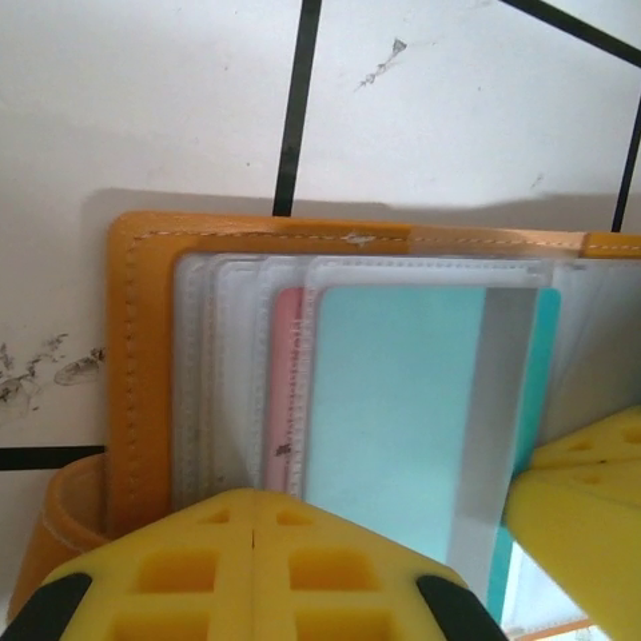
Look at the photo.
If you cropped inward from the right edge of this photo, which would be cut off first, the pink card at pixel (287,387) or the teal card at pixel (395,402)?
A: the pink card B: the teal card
B: the teal card
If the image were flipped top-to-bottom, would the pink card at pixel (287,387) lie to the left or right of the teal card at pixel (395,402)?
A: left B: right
A: left
